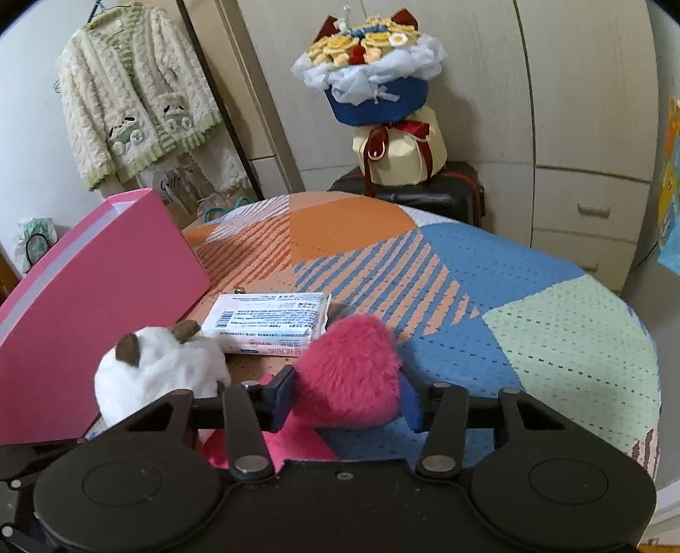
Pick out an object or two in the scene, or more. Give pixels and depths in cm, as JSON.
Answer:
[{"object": "pink fluffy ball", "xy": [353, 374], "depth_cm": 14.0}, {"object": "tissue pack", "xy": [268, 321], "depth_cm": 18.7}, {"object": "bouquet", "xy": [374, 85], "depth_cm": 43.8}]

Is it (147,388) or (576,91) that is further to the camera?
(576,91)

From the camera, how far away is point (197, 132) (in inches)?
35.76

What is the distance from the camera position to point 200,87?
815 millimetres

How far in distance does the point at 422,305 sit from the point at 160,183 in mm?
1545

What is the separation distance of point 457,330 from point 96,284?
0.857ft

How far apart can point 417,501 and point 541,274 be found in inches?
8.42

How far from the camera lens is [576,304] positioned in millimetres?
176

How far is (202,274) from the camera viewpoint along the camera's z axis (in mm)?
273

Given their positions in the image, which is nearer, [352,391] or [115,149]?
[352,391]

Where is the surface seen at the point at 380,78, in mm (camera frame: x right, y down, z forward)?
(59, -361, 424)

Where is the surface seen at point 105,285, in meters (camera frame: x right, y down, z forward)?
(-0.186, -0.011, 0.197)

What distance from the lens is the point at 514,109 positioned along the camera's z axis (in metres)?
0.551

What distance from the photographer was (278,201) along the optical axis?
1.379 feet

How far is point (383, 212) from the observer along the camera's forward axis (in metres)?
0.321

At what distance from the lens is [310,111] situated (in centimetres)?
78.0

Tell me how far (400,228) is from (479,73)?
56.1cm

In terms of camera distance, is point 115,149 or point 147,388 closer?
point 147,388
